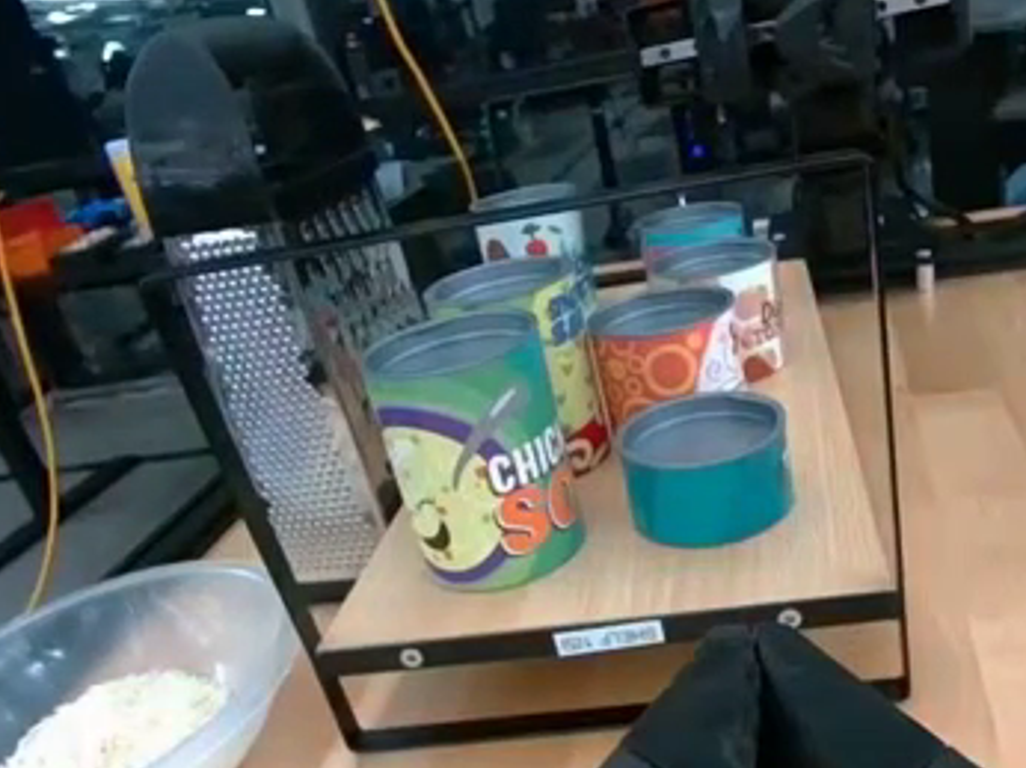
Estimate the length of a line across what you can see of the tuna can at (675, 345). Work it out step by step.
True size: about 5.8 cm
Edge pixels: (597, 370), (727, 329)
Size in the image = sqrt((727 - 597)^2 + (370 - 329)^2) = 136 px
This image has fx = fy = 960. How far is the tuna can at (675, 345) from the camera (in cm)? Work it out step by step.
Distance from the camera = focal length * true size / size in the image = 960 * 5.8 / 136 = 40.9 cm
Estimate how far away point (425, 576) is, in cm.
36.5
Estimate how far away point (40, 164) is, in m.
3.292
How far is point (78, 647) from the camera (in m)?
0.386
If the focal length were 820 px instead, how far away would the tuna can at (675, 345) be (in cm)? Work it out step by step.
Distance from the camera = focal length * true size / size in the image = 820 * 5.8 / 136 = 35.0 cm
